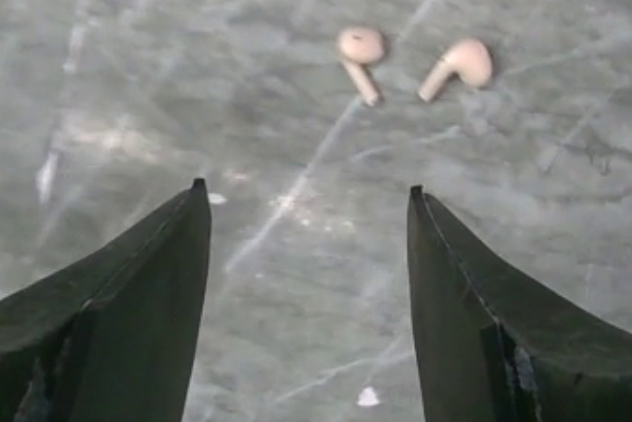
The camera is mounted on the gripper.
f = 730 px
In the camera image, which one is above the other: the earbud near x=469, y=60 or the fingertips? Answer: The earbud near x=469, y=60.
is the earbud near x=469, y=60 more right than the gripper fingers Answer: Yes.
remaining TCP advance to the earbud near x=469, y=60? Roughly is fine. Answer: 11 cm.
